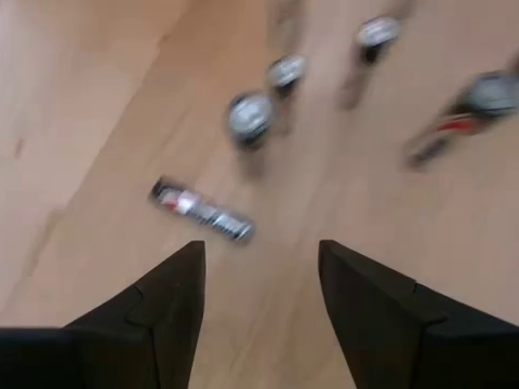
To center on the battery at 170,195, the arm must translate left.
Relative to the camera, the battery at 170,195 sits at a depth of 6 in.
